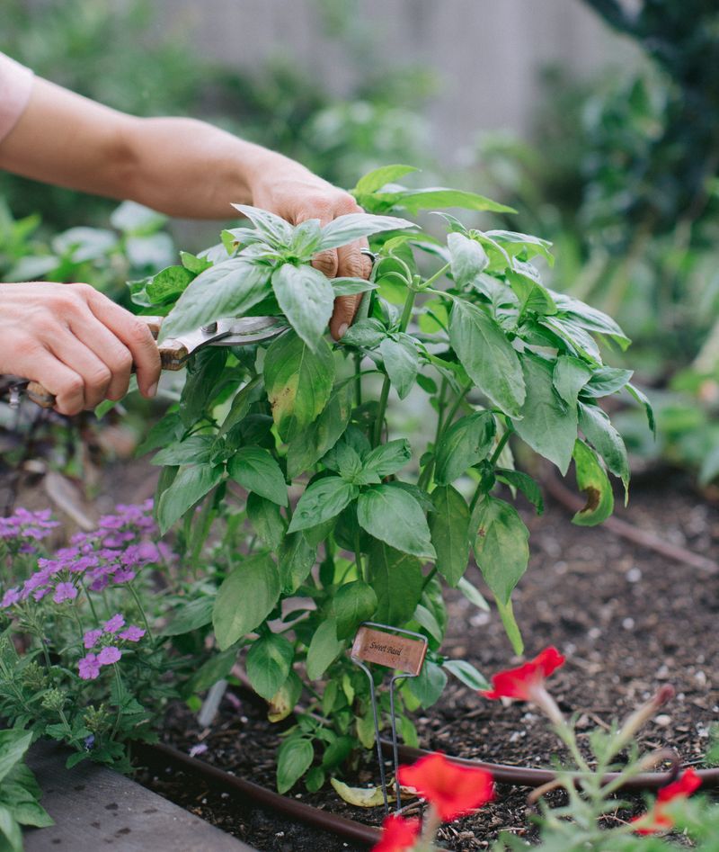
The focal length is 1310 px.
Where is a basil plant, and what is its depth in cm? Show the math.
Pixel: (342, 458)
Edge pixels: (279, 786), (468, 192)
Size in pixels = √((468 - 279)² + (786 - 192)²) = 623 px
Real size ≈ 43.3 cm
Distance from the camera = focal length × real size / size in pixels = 1310 × 43.3 / 623 = 91.0 cm
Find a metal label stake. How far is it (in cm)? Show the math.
Pixel: (395, 659)
Edge pixels: (388, 625), (388, 812)
Size in pixels = 812 - 625 = 187 px
Real size ≈ 12.8 cm
Distance from the camera = focal length × real size / size in pixels = 1310 × 12.8 / 187 = 89.7 cm
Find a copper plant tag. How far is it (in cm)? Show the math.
Pixel: (389, 650)
Edge pixels: (354, 641), (423, 659)
Size in pixels = √((423 - 354)² + (659 - 641)²) = 71 px
Real size ≈ 4.9 cm
Distance from the camera = focal length × real size / size in pixels = 1310 × 4.9 / 71 = 90.4 cm
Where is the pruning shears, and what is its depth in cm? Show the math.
Pixel: (192, 344)
Edge pixels: (14, 387), (281, 319)
Size in pixels = √((281 - 14)² + (387 - 319)²) = 276 px
Real size ≈ 18.7 cm
Distance from the camera = focal length × real size / size in pixels = 1310 × 18.7 / 276 = 88.8 cm
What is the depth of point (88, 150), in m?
1.202
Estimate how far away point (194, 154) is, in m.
1.121
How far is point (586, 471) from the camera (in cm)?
94.0
